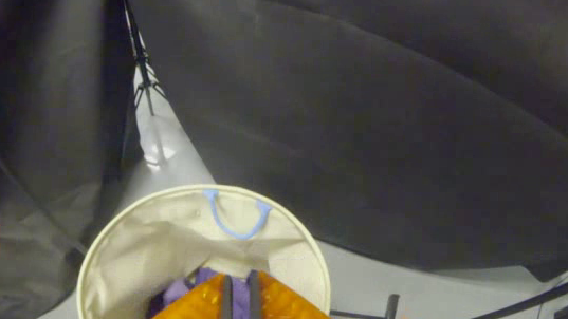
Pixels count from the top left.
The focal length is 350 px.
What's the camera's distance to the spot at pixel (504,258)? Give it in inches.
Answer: The camera is 24.1 in from the spot at pixel (504,258).
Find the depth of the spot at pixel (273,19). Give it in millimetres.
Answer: Around 476 mm.
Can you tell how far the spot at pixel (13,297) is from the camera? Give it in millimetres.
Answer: The depth is 569 mm.
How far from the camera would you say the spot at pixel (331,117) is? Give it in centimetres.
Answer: 56.2 cm, roughly.
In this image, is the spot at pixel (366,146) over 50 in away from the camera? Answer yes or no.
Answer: No.
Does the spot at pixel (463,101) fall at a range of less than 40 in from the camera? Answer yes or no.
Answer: Yes.
